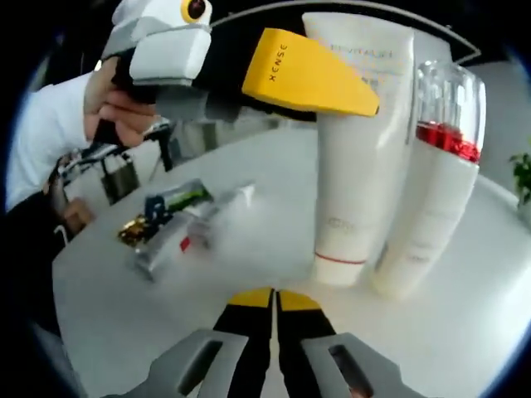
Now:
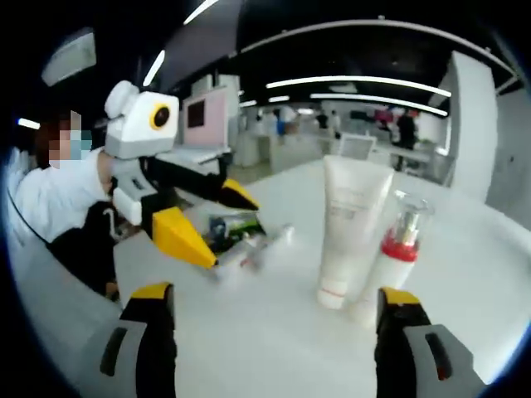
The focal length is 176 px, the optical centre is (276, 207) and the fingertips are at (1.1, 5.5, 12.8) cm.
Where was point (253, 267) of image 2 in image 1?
[202, 247]
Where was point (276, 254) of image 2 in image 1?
[233, 222]
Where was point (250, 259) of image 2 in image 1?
[196, 234]
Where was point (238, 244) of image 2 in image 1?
[176, 216]
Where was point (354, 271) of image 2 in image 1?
[382, 202]
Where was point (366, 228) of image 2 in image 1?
[399, 109]
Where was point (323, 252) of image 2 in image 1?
[323, 178]
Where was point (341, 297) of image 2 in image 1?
[357, 264]
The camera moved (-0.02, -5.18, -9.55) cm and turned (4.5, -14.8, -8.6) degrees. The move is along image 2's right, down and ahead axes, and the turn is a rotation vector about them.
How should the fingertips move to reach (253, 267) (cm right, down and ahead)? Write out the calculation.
Same point in image 1: (202, 247)
Lens distortion: too large to triangulate
Depth: about 27.9 cm
Right of the camera: about -3.7 cm
Down from the camera: about 10.0 cm
Offset = (right, down, depth) - fingertips = (-3.7, 10.0, 27.9) - (1.1, 5.5, 12.8) = (-4.8, 4.5, 15.1) cm
Between the fingers? no
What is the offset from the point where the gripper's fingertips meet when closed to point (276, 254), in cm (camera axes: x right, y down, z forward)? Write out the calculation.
Same point in image 1: (233, 222)
Lens distortion: small
Corrected for the turn = (233, 222) rotated by (-4.5, 14.8, 8.6) degrees = (276, 232)
Parallax in y = 232 - 254 = -22 px
Pixels from centre = 232 - 207 = 25 px
Depth = (focal length * move down - pixels from centre * move ahead) / parallax = (176 * (-5.18) - 25 * (-9.55)) / (-22) = (-911.68 - (-238.75)) / (-22) = -672.93 / (-22) = 30.6 cm
Right of the camera: about 0.0 cm
Down from the camera: about 8.4 cm
Offset = (right, down, depth) - fingertips = (0.0, 8.4, 30.6) - (1.1, 5.5, 12.8) = (-1.1, 2.9, 17.8) cm
Between the fingers? no
